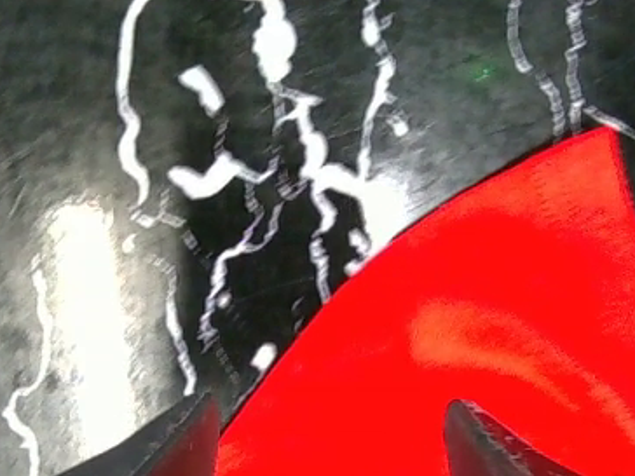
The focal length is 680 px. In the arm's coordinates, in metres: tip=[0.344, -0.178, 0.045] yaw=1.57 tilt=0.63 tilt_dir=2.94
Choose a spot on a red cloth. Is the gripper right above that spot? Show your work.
Red cloth: at (513, 304)
Going straight down, the gripper lands at: (314, 375)
Error right in the image ≈ 0.052 m
Error up in the image ≈ 0.019 m
Image right, in the arm's axes = (cos(yaw), sin(yaw)) = (cos(1.57), sin(1.57)) = (0.001, 1.000)
Image up, in the arm's axes = (-sin(yaw), cos(yaw)) = (-1.000, 0.001)
Move = error right × image right + error up × image up = 0.052 × (0.001, 1.000) + 0.019 × (-1.000, 0.001) = (-0.019, 0.052) m
New position = tip + move = (0.344, -0.178) + (-0.019, 0.052) = (0.325, -0.126) m
Distance to move = √((-0.019)² + 0.052²) = 0.055 m
Lined up (within 0.02 m)? 0.055 ≥ 0.02, so no
